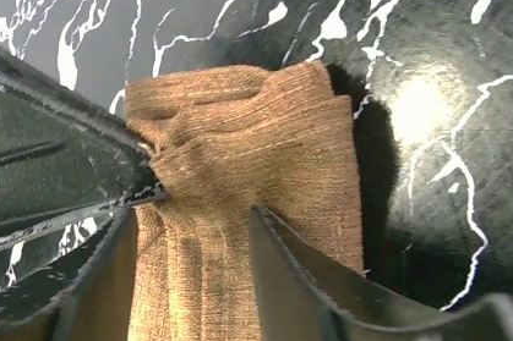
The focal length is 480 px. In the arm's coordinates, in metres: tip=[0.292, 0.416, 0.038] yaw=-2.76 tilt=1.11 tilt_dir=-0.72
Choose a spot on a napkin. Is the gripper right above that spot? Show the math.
Napkin: pixel (251, 161)
Where the gripper would land: (189, 216)
Gap right in the image ≈ 0.021 m
Gap up in the image ≈ 0.017 m
Image right, in the arm's axes = (cos(yaw), sin(yaw)) = (cos(-2.76), sin(-2.76)) = (-0.928, -0.372)
Image up, in the arm's axes = (-sin(yaw), cos(yaw)) = (0.372, -0.928)
Move = gap right · image right + gap up · image up = 0.021 · (-0.928, -0.372) + 0.017 · (0.372, -0.928) = (-0.013, -0.024) m
New position = tip + move = (0.292, 0.416) + (-0.013, -0.024) = (0.279, 0.392) m
Distance to move = √((-0.013)² + (-0.024)²) = 0.027 m
Lined up (within 0.02 m)? 0.027 ≥ 0.02, so no
